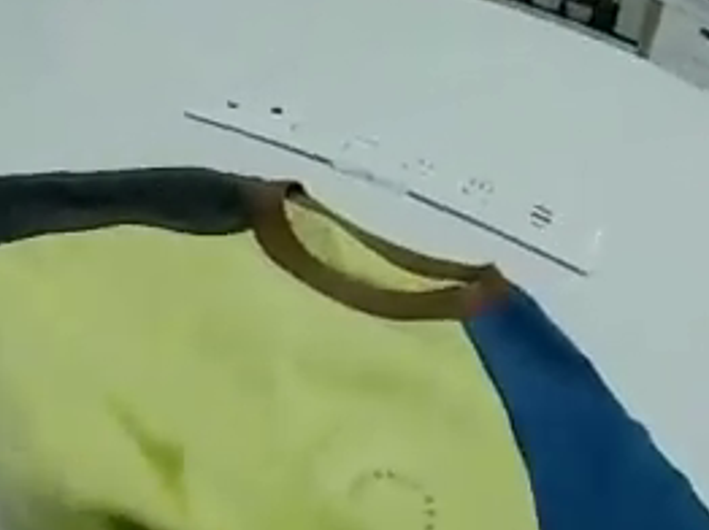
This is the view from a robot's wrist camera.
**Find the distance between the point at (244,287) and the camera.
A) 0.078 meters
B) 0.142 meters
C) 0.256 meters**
C

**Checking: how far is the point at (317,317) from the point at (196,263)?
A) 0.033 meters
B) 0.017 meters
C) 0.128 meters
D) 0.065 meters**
D

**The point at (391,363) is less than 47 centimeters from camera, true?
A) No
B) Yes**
B

